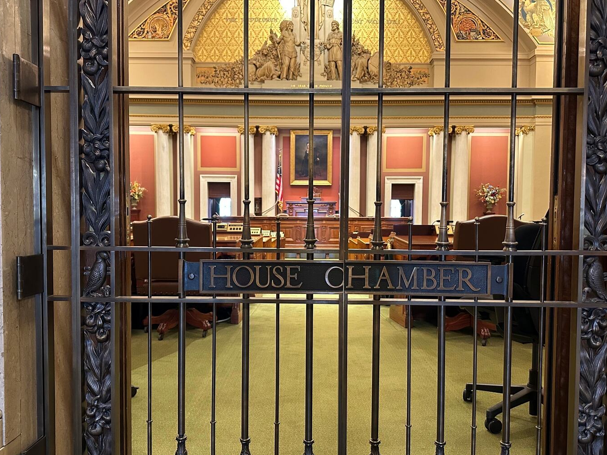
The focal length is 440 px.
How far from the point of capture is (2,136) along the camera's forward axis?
1595 millimetres

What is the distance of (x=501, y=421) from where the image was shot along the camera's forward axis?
2.80 metres

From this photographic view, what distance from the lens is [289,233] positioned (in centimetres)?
1129

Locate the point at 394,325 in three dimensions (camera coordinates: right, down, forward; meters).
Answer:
(1.08, 1.17, 5.24)

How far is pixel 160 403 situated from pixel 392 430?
5.06ft

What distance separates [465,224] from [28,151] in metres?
3.33

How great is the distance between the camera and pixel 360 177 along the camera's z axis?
1325 centimetres

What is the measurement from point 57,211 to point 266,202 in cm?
1130

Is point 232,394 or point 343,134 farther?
point 232,394

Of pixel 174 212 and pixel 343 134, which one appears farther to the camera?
pixel 174 212

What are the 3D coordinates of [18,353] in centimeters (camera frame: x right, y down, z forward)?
(-110, 49, 166)

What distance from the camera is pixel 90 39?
1.80 m

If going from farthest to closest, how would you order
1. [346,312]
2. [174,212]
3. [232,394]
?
1. [174,212]
2. [232,394]
3. [346,312]

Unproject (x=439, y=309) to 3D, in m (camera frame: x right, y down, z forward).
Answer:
(0.62, 0.37, 1.99)

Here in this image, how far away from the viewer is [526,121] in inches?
460

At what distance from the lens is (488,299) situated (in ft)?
6.13

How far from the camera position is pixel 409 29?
12.5 metres

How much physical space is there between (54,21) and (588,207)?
2.35 m

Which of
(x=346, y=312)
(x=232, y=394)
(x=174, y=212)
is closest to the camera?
(x=346, y=312)

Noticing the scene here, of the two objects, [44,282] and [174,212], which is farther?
[174,212]

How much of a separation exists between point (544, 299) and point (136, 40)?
12566 mm

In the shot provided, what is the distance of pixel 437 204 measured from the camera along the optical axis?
12.9 m

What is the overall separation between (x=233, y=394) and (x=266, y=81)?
36.4ft
